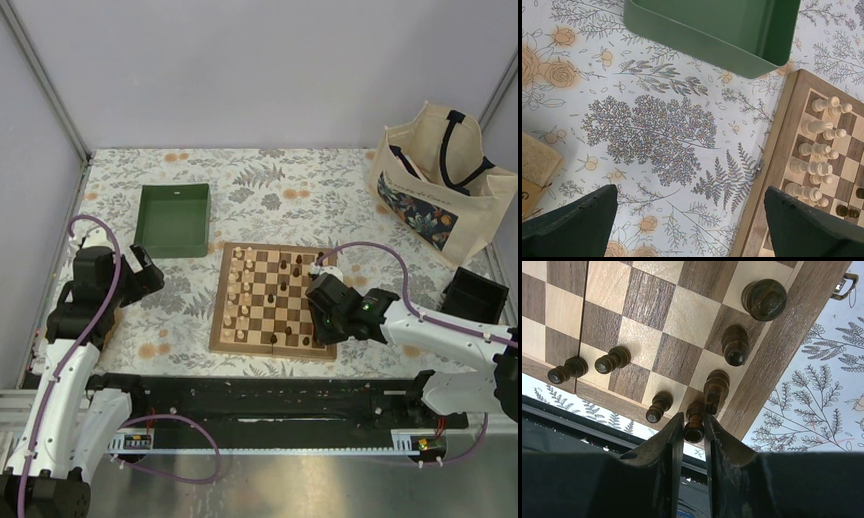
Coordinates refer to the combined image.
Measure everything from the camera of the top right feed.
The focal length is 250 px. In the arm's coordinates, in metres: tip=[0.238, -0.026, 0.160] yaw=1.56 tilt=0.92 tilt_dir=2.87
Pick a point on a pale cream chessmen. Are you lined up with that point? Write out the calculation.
Pale cream chessmen: at (817, 150)
Going straight down, the gripper lands at: (647, 175)
Offset right in the picture ≈ 0.202 m
Offset up in the picture ≈ 0.032 m
Picture right, in the arm's axes = (cos(yaw), sin(yaw)) = (cos(1.56), sin(1.56)) = (0.011, 1.000)
Picture up, in the arm's axes = (-sin(yaw), cos(yaw)) = (-1.000, 0.011)
Move = offset right × picture right + offset up × picture up = 0.202 × (0.011, 1.000) + 0.032 × (-1.000, 0.011) = (-0.030, 0.202) m
New position = tip + move = (0.238, -0.026) + (-0.030, 0.202) = (0.208, 0.176) m
Distance to move = √((-0.030)² + 0.202²) = 0.204 m
Lined up (within 0.02 m)? 0.204 ≥ 0.02, so no
